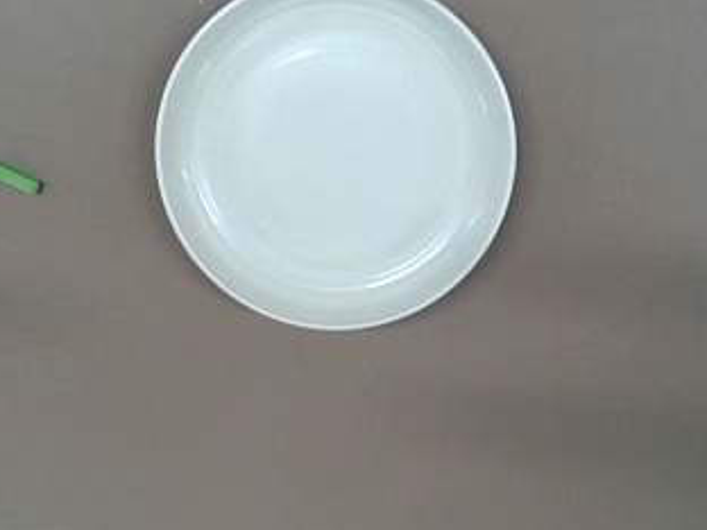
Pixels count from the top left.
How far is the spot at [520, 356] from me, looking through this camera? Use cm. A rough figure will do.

About 53 centimeters.

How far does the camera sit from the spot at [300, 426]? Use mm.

About 554 millimeters.

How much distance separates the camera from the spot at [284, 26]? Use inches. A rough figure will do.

About 19 inches.

